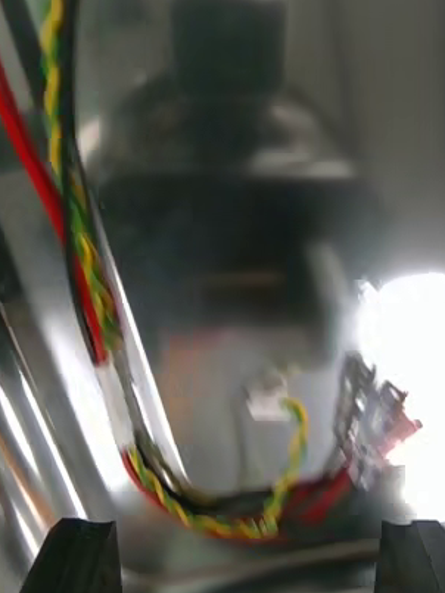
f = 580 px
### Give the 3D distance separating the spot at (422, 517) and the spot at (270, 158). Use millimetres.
around 103 millimeters

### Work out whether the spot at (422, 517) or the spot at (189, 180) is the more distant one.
the spot at (422, 517)

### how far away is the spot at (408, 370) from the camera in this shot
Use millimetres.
around 133 millimeters

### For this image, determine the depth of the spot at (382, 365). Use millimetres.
around 133 millimeters

